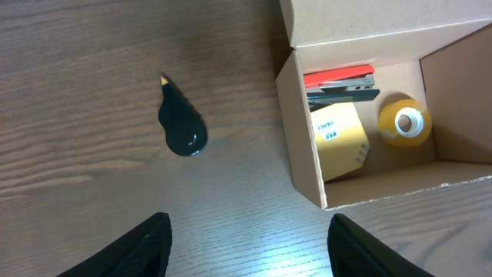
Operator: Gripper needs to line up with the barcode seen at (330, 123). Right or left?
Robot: Right.
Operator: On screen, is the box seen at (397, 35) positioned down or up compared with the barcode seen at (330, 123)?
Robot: Up.
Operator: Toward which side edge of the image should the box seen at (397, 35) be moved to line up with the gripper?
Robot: Left.
